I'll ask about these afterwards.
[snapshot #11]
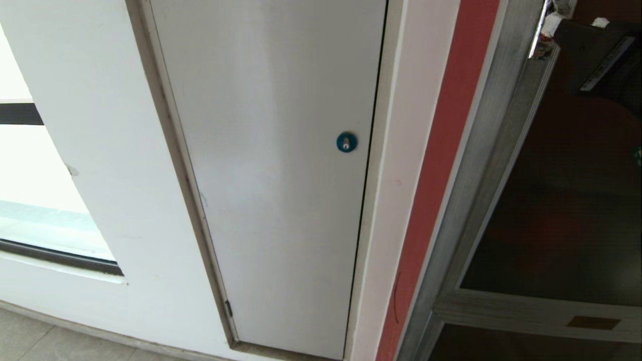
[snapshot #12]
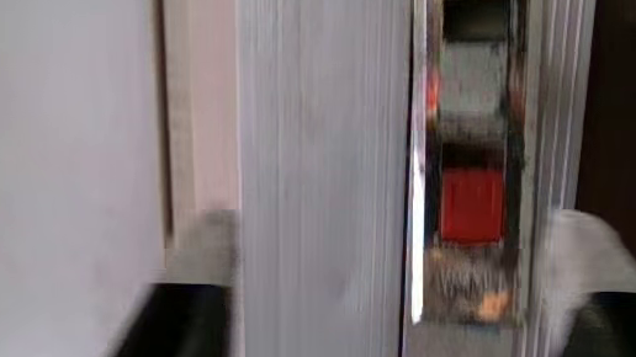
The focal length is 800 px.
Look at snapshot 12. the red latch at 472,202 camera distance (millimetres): 136
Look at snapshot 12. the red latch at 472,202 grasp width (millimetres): 11
